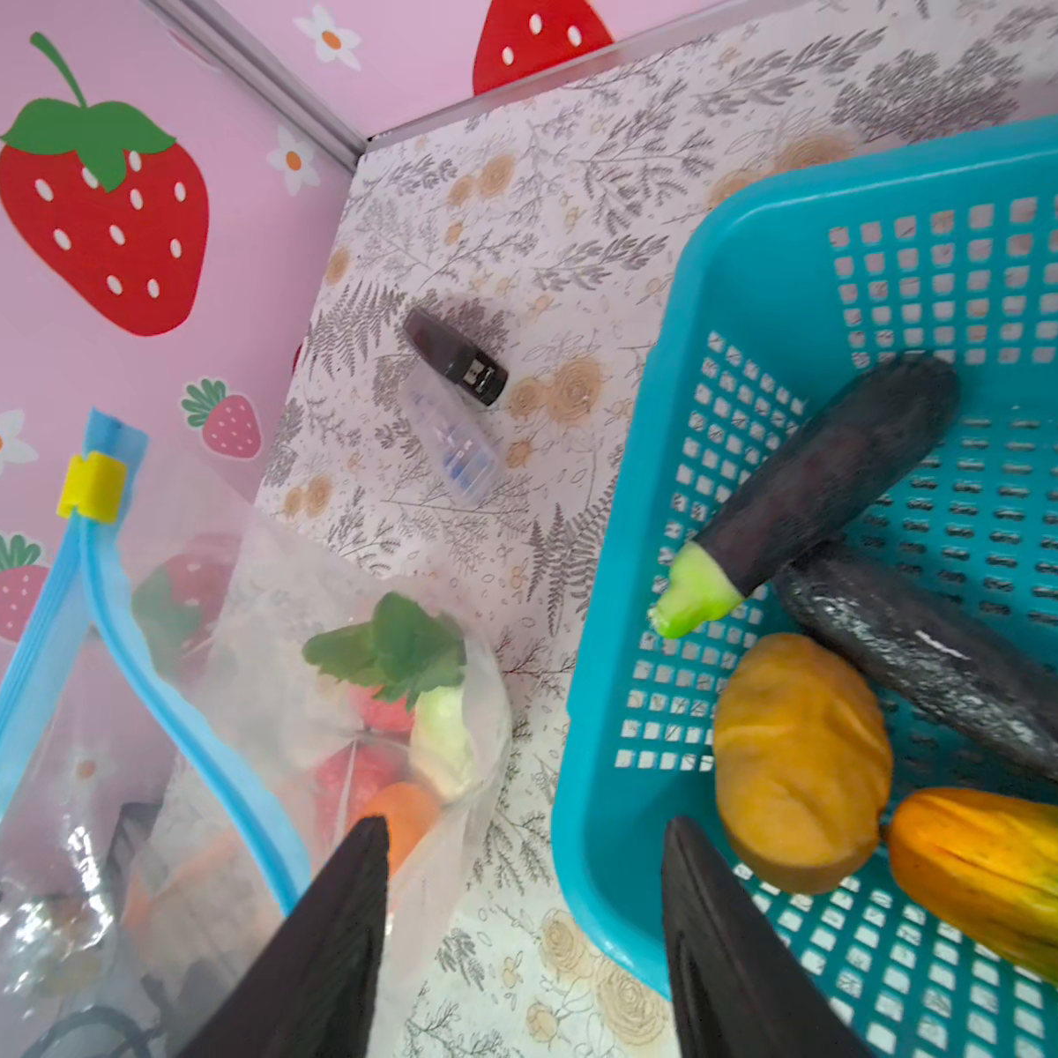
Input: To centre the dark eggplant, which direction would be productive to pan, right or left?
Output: right
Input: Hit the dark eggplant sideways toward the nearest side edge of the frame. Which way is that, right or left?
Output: right
